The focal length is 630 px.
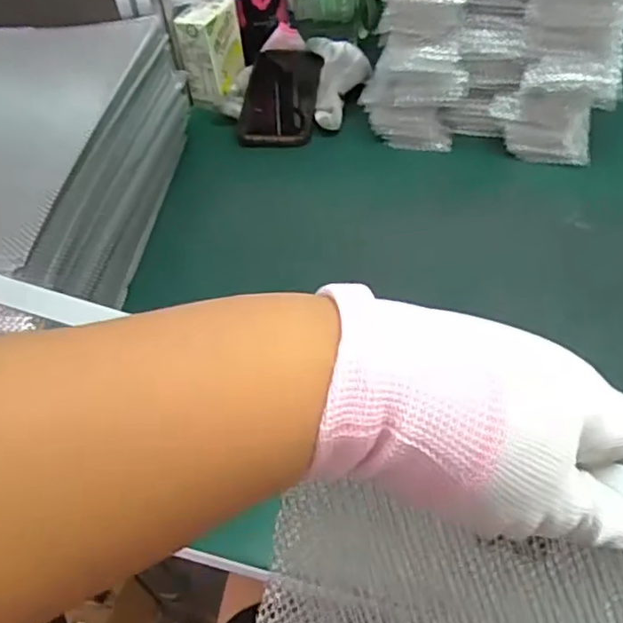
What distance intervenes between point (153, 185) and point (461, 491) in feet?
1.654

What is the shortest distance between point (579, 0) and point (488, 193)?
7.13 inches

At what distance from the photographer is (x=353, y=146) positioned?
68.1 cm

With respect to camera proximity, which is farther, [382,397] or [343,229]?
[343,229]

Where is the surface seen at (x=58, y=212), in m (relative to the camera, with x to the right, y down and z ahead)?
(-0.186, -0.072, 0.459)

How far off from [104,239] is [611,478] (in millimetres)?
428

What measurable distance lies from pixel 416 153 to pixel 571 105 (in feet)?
0.513

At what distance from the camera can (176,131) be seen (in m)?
0.656

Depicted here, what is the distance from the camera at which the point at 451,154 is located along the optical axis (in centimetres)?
65.8

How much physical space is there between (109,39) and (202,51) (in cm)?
10.1

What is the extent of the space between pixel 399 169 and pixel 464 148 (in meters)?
0.072

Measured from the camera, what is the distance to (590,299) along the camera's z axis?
53.6 cm

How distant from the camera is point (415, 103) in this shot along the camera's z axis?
0.609 m

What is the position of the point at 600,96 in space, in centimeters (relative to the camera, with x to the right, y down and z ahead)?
(26.2, -19.5, 56.6)

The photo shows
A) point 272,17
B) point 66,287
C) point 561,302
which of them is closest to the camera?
point 66,287

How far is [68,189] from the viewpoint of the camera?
47.4cm

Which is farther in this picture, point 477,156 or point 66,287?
point 477,156

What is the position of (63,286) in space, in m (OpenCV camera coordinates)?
(-0.182, -0.019, 0.460)

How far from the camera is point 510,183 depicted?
620 mm

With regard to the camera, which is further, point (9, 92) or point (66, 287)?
point (9, 92)

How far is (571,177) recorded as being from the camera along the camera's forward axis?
0.619 metres

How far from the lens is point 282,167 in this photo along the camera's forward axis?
675 mm

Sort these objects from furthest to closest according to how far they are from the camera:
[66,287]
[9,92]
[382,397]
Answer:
1. [9,92]
2. [66,287]
3. [382,397]
